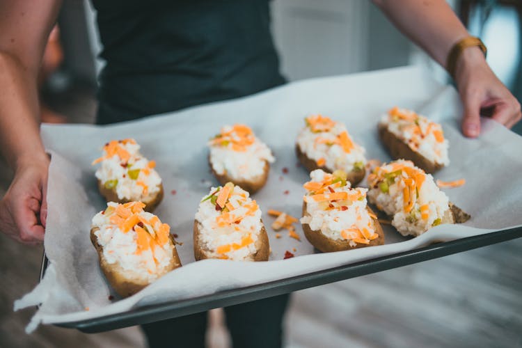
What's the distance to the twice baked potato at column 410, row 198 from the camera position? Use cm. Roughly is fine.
69 cm from the camera.
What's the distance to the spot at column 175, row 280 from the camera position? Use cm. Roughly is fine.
58 cm from the camera.
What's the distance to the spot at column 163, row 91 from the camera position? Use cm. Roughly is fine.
84 cm from the camera.
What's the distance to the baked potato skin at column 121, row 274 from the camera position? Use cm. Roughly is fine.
63 cm from the camera.
